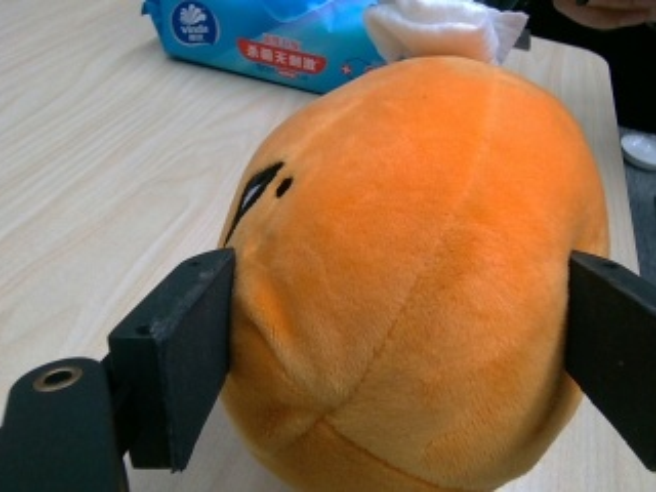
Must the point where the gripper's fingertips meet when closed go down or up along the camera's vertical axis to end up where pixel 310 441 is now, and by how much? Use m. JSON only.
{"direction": "down", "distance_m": 0.024}

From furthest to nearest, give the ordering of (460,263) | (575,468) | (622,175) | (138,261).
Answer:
1. (622,175)
2. (138,261)
3. (575,468)
4. (460,263)

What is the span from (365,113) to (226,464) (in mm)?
125

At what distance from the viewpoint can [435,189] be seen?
71 millimetres

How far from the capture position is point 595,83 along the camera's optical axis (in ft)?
1.181

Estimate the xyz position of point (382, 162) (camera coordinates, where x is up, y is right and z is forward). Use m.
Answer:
(0.014, 0.009, 0.075)

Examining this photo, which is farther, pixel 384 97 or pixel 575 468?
pixel 575 468

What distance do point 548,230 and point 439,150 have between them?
0.024m

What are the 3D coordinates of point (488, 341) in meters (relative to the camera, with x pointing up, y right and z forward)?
(-0.015, 0.025, 0.066)

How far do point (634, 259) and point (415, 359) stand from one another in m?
0.218

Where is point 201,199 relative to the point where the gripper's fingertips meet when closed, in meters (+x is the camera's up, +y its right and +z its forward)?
(0.031, -0.081, 0.121)

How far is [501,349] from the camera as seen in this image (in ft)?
0.220

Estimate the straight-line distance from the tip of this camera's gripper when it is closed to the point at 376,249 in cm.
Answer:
4.5

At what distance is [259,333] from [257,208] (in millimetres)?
25

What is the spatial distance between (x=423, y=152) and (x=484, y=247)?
19 mm

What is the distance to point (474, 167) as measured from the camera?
74mm

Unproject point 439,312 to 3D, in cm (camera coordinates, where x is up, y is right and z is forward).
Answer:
(-1.0, 1.7, 6.6)

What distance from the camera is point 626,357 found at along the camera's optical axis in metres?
0.068

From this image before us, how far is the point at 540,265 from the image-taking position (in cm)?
7.2

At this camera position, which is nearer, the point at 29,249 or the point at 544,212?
the point at 544,212

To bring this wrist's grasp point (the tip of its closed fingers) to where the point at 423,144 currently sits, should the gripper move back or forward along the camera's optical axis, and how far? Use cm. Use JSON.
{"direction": "back", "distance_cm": 3.6}

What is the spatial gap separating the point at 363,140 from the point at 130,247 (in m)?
0.164

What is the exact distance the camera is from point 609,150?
0.292 meters

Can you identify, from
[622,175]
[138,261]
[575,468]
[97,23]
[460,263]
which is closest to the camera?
[460,263]

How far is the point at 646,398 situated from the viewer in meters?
0.064

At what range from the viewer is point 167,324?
0.062 meters

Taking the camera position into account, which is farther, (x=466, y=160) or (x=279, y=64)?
(x=279, y=64)
